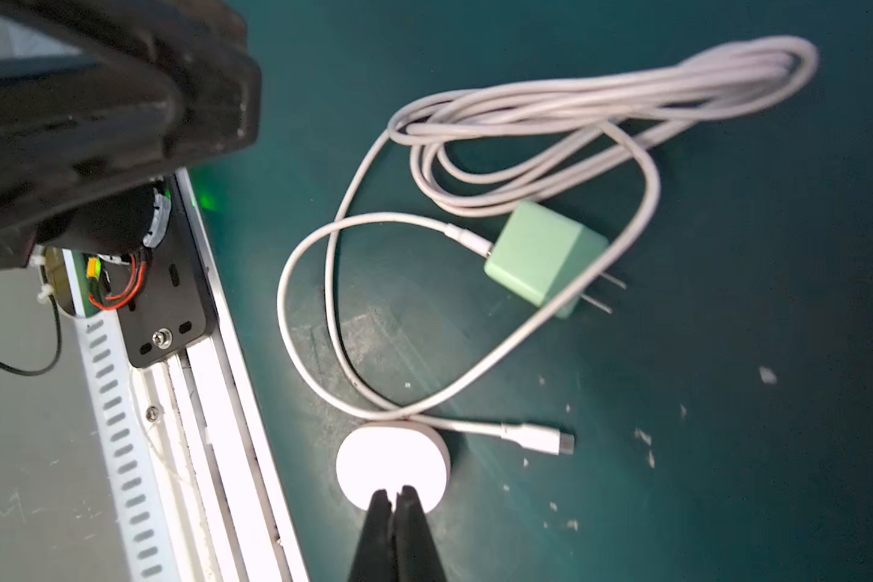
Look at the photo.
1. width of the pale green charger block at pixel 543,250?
4.1 cm
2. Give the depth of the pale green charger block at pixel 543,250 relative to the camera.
19.7 cm
